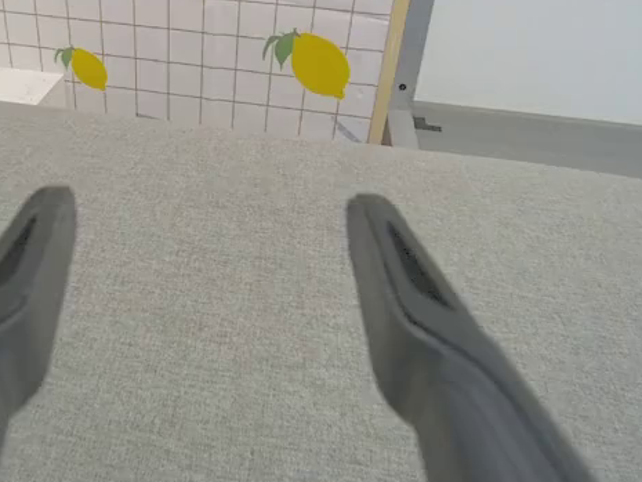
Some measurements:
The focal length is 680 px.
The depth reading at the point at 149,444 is 251 mm.
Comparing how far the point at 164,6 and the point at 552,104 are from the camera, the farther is the point at 552,104.
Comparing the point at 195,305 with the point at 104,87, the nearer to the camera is the point at 195,305.
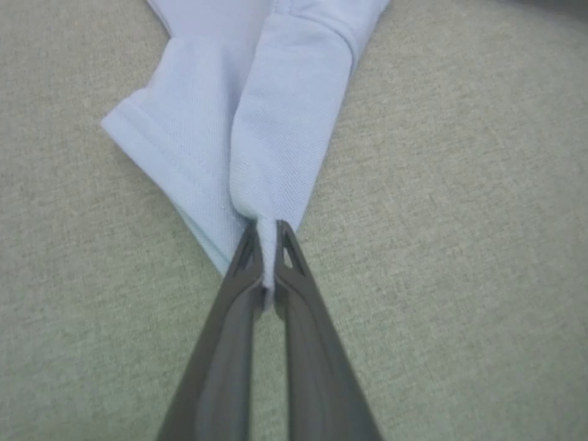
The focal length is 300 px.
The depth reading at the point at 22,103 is 142 mm.
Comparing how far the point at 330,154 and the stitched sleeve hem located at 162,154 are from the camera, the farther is the point at 330,154.
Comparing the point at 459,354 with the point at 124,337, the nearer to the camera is the point at 124,337.
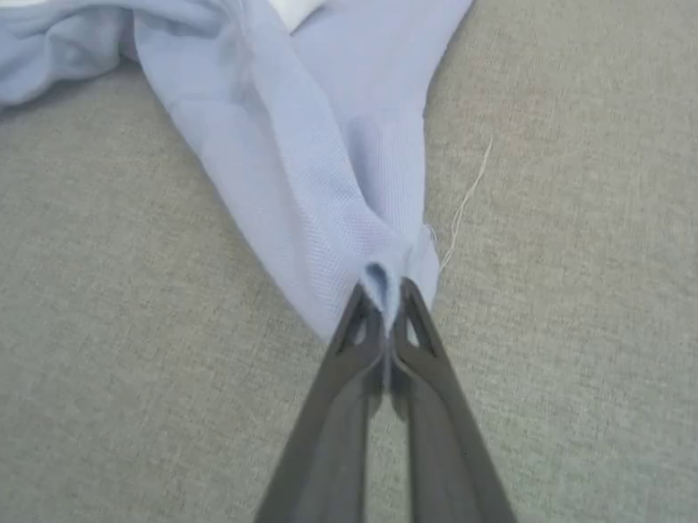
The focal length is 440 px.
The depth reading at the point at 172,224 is 214 mm.
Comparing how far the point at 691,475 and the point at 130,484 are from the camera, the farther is the point at 130,484.
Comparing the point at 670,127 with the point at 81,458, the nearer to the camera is the point at 81,458.
